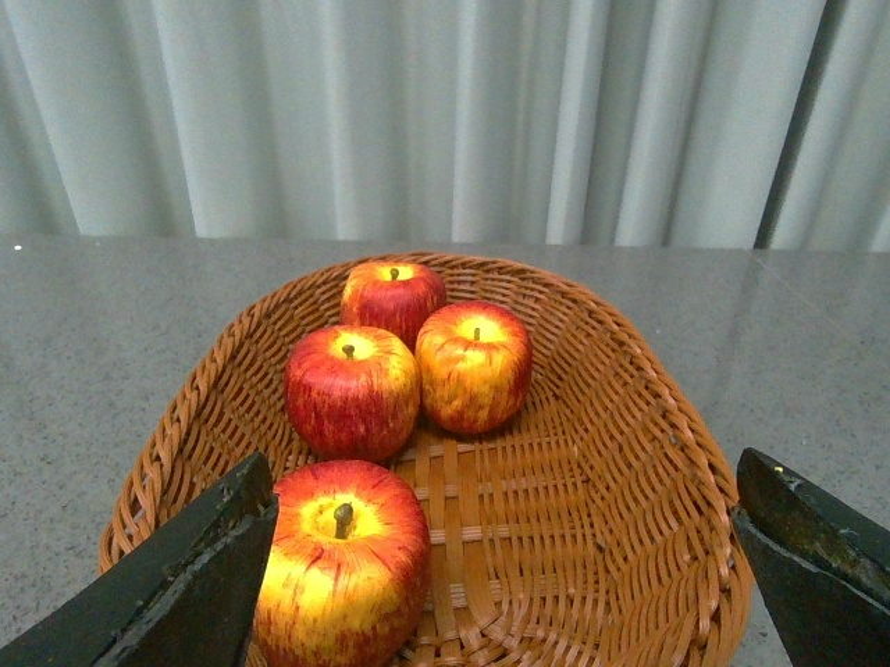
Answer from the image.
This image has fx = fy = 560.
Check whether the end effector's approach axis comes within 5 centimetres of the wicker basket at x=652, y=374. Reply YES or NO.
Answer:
NO
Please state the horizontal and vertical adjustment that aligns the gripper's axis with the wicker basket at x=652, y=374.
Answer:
9.6 centimetres right; 8.4 centimetres down
